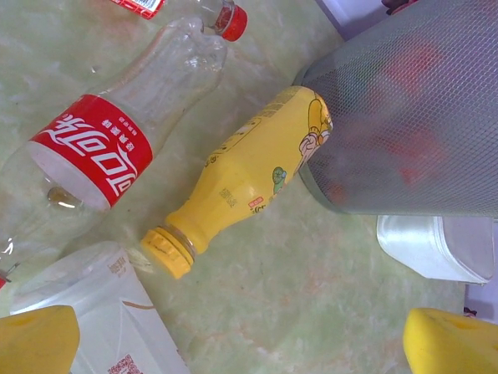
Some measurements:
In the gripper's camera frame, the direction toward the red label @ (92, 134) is up.
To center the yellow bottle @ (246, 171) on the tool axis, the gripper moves 4mm to the right and 35mm down.
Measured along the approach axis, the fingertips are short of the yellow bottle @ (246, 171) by 171mm.
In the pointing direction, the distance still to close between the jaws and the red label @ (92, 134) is 114mm.
